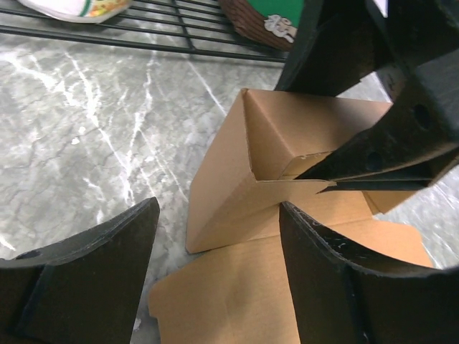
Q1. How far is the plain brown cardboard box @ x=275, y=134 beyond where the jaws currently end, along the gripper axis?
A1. 1.1 centimetres.

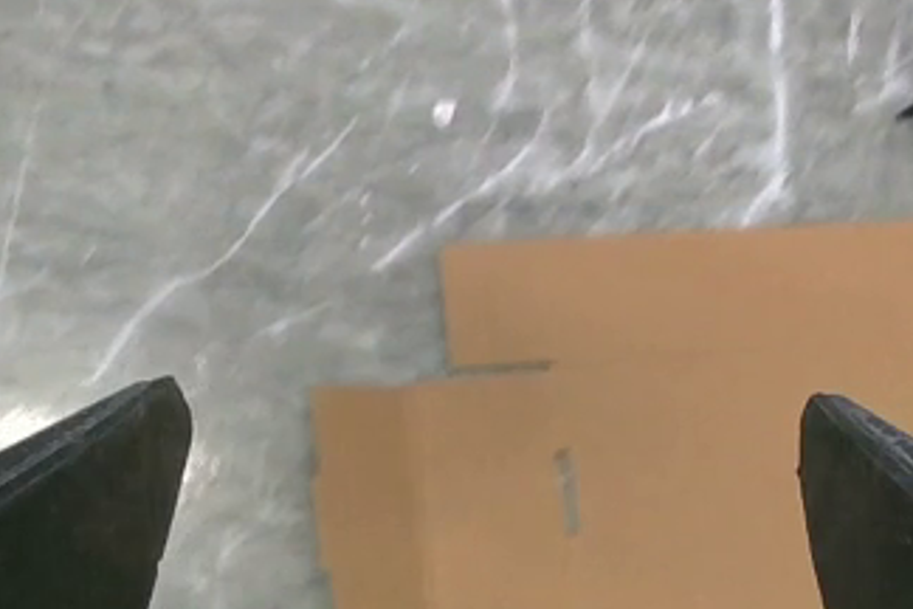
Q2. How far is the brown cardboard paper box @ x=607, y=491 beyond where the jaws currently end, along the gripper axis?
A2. 11.8 centimetres.

